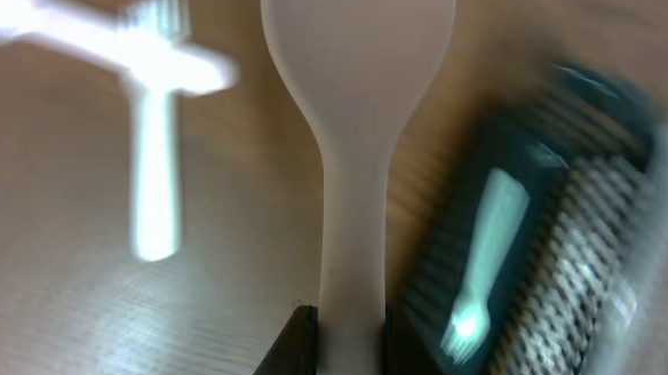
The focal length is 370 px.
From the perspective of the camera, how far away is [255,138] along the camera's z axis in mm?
260

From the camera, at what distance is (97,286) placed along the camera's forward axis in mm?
237

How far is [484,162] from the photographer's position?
305 mm

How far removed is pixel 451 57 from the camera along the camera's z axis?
0.984 ft

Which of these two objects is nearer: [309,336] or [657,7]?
[309,336]

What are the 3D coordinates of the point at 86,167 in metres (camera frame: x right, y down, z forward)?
(-0.153, -0.012, 0.232)

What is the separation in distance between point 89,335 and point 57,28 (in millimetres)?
189

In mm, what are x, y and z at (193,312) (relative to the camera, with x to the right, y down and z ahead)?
(-96, 86, 254)

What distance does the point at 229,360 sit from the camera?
0.263 metres

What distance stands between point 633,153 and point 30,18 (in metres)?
0.408

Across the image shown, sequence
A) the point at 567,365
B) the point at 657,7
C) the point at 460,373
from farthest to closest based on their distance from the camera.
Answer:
the point at 657,7
the point at 460,373
the point at 567,365

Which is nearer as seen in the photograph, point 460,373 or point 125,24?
point 125,24

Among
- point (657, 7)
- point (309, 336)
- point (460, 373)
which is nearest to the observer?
point (309, 336)

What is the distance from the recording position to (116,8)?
23.2cm

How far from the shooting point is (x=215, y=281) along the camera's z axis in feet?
0.844

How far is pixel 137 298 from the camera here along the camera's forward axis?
24.4 cm

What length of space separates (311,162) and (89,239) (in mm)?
151

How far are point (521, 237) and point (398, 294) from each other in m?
0.121

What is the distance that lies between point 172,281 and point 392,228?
0.538ft

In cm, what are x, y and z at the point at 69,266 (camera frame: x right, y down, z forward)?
(-16.4, 4.9, 23.2)

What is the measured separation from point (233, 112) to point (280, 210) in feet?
0.246

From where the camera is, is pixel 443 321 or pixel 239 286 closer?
pixel 239 286

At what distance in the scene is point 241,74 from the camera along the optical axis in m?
0.255
